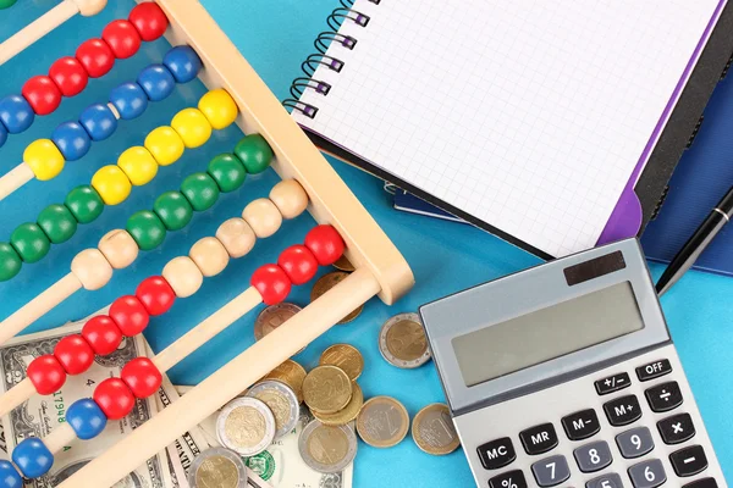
Question: Let me know the depth of the silver coin at pixel (246, 426).
Answer: approx. 607 millimeters

Question: How much is the distance from the row of beads at pixel (147, 370) to the silver coin at pixel (246, 426)?
Answer: approx. 50 millimeters

Question: How far into the scene is the row of beads at pixel (147, 370), counting from the camera?
Answer: approx. 588 millimeters

